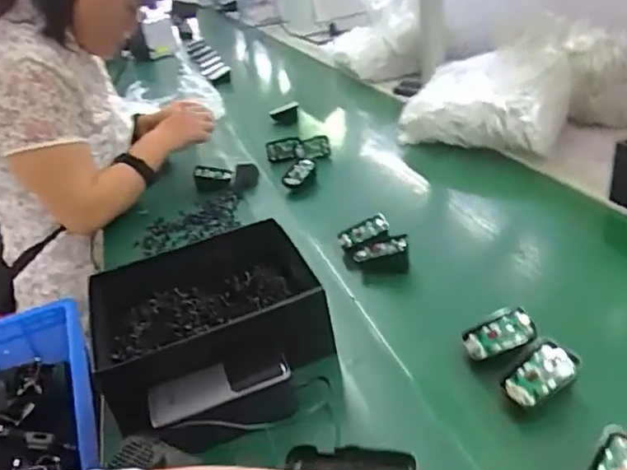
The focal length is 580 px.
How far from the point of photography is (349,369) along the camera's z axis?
61.9cm

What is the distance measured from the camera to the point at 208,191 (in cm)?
109.8

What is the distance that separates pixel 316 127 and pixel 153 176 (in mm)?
489

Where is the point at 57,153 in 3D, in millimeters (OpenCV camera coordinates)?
(-403, -128, 899)

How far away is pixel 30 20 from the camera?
0.98m

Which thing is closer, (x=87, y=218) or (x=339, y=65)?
(x=87, y=218)

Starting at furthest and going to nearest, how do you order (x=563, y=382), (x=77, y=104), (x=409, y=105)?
(x=409, y=105)
(x=77, y=104)
(x=563, y=382)

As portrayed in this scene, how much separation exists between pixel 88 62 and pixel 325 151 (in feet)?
1.53

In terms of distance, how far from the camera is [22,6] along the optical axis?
993 mm

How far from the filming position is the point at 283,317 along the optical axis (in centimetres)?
57.0

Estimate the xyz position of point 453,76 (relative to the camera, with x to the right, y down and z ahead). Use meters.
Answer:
(0.252, -0.285, 1.040)

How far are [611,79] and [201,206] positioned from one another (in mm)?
742

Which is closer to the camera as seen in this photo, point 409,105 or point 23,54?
point 23,54

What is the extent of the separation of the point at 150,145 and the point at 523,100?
0.73m

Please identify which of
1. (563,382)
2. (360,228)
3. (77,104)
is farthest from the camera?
(77,104)

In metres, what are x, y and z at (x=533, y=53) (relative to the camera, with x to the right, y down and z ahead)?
(0.398, -0.329, 1.049)

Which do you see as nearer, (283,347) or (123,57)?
(283,347)

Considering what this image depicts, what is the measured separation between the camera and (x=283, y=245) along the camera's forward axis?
0.70m

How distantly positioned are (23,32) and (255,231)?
576 mm

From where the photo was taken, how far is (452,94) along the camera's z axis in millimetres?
1066

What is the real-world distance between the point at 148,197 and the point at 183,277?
438mm

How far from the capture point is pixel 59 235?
0.98 m

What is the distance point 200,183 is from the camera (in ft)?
3.58
